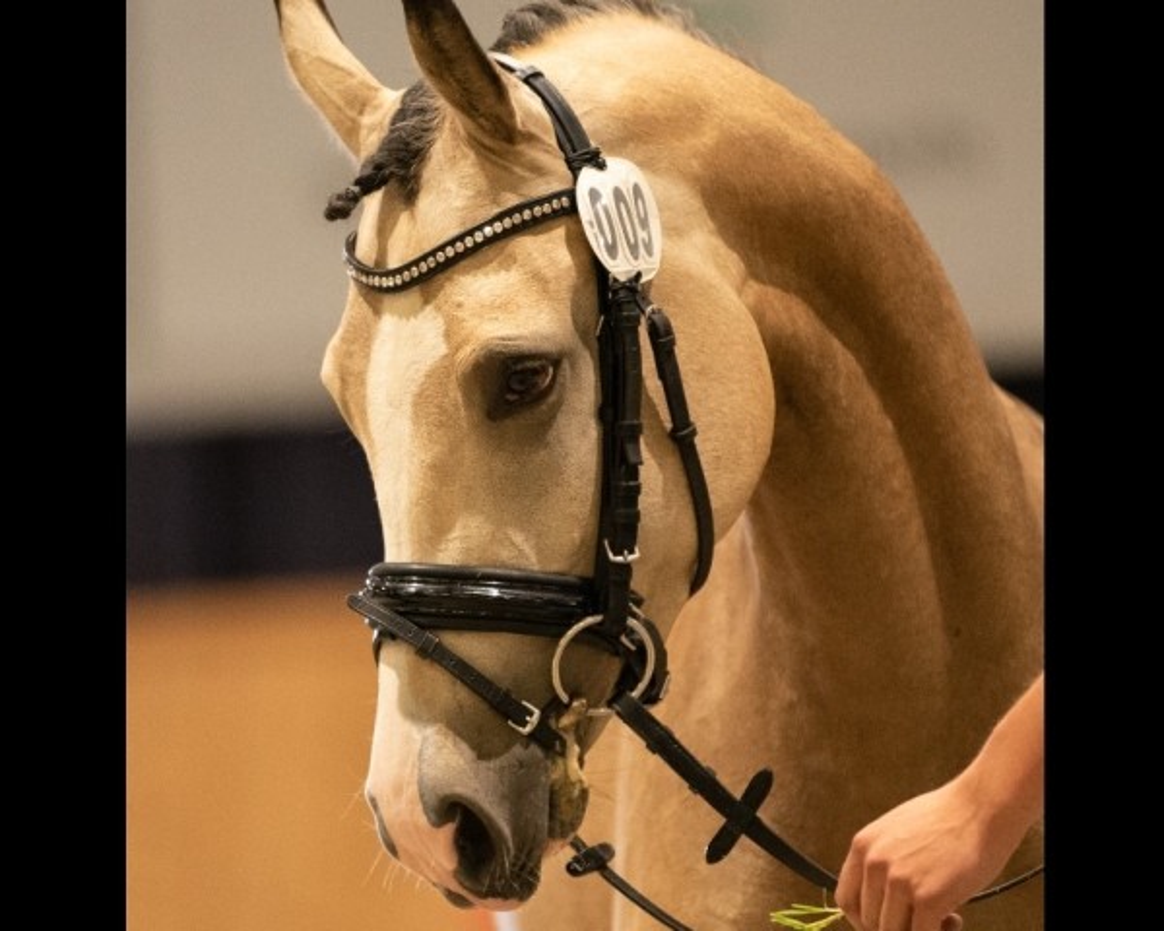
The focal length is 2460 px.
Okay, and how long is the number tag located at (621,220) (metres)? 0.09 metres
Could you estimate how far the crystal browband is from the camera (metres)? 1.74 metres
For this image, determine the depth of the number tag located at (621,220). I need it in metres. 1.76 metres
